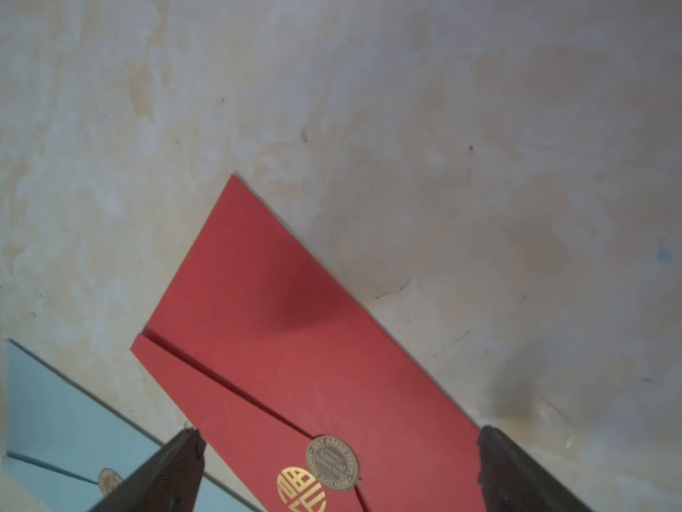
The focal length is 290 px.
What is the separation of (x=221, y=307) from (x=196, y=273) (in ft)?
0.063

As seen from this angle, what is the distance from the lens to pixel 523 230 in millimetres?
94

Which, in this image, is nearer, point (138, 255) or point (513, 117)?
point (513, 117)

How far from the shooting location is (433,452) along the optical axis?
110 mm

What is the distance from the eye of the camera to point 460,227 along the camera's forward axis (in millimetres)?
99

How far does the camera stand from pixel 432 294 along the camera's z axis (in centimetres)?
10.4

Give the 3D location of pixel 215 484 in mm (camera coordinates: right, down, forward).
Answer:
(-68, 115, 149)

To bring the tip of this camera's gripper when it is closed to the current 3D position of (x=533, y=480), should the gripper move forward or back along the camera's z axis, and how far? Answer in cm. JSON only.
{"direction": "back", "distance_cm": 2.6}

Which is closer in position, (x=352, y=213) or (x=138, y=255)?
(x=352, y=213)

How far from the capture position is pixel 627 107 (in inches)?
3.26

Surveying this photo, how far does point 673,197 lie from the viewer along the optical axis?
8.2cm

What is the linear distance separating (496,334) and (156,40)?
175 millimetres

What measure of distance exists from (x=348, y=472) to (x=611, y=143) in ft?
0.481

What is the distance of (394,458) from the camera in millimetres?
115

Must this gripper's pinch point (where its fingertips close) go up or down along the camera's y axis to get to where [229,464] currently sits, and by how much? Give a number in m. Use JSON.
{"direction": "down", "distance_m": 0.045}

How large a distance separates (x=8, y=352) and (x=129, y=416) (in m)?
0.110

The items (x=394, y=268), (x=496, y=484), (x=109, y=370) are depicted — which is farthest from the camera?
(x=109, y=370)

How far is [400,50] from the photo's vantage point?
9.9 centimetres

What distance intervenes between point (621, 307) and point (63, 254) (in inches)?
10.06

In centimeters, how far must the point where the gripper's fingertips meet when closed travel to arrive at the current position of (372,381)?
2.6

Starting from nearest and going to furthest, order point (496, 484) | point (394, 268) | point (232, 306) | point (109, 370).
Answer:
point (496, 484), point (394, 268), point (232, 306), point (109, 370)

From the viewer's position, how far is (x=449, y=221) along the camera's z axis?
100 mm

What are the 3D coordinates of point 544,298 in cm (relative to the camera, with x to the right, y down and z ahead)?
(6.7, 1.3, 9.4)

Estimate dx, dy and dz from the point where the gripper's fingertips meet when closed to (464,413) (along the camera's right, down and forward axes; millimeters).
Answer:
(46, 0, 14)

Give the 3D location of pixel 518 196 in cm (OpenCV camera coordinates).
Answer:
(5.7, -1.7, 9.3)

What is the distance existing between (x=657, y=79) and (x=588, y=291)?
5.7 centimetres
